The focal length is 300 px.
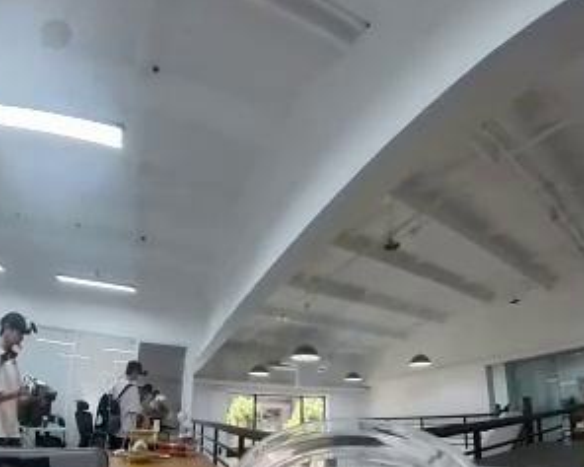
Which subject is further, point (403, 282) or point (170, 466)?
point (403, 282)

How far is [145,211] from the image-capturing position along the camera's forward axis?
4236mm

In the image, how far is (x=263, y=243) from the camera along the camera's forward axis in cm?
261.5

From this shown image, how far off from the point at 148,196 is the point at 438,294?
542.8 cm

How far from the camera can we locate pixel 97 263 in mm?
5311

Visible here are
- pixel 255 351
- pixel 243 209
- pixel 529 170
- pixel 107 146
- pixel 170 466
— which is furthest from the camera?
pixel 255 351

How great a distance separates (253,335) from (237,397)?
1.556 metres

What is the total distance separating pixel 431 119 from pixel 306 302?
17.838 ft

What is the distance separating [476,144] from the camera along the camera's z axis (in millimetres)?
2457

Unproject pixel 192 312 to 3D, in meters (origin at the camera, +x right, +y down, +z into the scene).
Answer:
(-1.930, 1.404, 5.640)

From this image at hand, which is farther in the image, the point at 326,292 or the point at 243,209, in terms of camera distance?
the point at 326,292

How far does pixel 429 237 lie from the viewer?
4.276 meters

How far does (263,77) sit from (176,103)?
2.752ft

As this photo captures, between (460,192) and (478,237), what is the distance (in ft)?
3.073

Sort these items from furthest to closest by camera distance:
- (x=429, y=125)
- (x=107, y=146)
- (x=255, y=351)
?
(x=255, y=351) → (x=107, y=146) → (x=429, y=125)

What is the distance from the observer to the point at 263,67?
2530 mm

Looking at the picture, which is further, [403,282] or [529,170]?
[403,282]

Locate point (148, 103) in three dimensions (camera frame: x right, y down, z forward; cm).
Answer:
(-132.2, -124.4, 285.1)

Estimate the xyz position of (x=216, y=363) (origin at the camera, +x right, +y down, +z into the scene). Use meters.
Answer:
(-1.938, 3.003, 6.842)

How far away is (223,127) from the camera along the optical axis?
3.066 m

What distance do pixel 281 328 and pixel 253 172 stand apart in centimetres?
467.3

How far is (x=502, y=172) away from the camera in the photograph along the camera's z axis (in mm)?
2899

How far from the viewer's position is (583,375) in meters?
3.495
